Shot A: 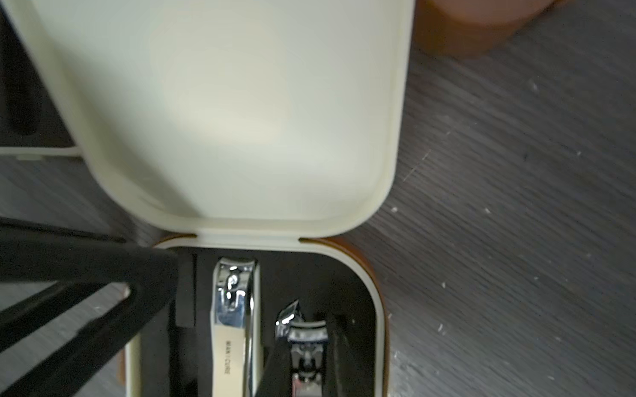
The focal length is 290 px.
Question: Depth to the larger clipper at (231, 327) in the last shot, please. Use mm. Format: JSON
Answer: {"result_mm": 116}

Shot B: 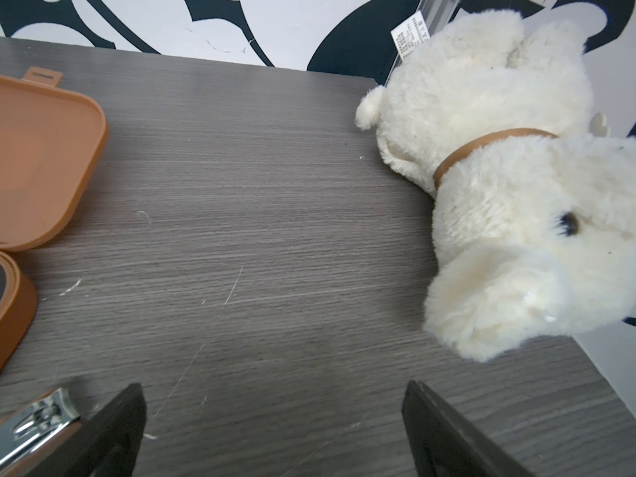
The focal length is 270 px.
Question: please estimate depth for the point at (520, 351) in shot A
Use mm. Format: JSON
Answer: {"result_mm": 122}

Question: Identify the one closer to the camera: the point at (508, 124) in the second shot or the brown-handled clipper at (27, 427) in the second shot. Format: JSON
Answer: {"result": "brown-handled clipper at (27, 427) in the second shot"}

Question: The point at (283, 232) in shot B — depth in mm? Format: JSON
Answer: {"result_mm": 202}

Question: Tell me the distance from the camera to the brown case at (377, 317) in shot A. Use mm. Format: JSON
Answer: {"result_mm": 113}

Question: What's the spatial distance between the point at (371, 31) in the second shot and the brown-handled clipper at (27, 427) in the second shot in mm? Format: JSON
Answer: {"result_mm": 500}

